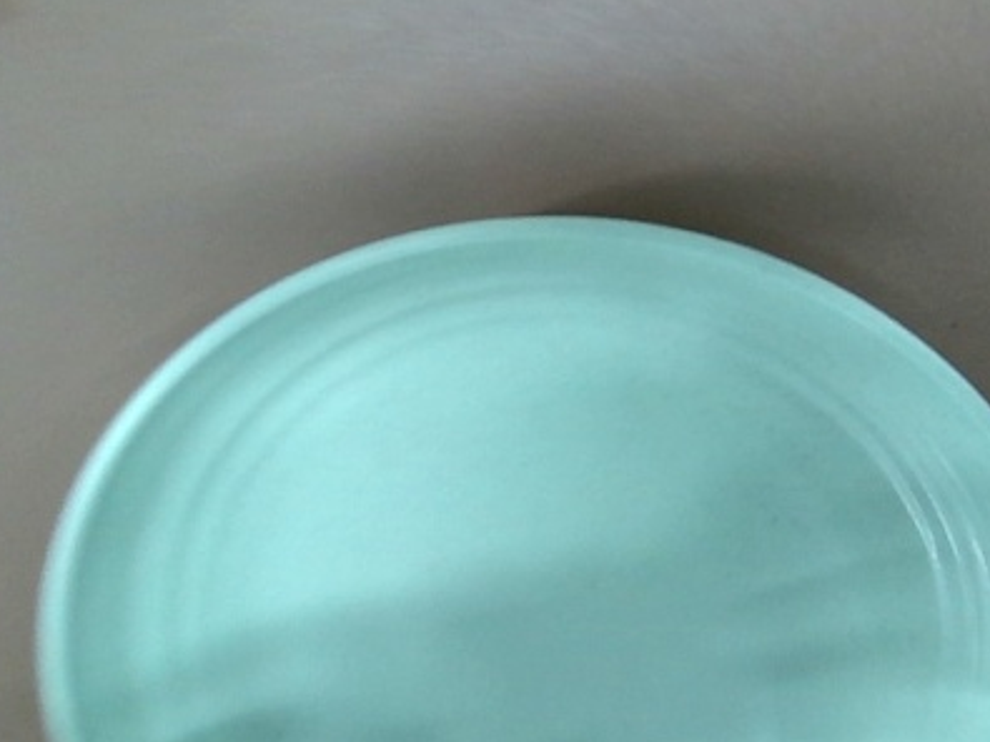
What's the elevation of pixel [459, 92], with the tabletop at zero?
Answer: 0.0 centimetres.
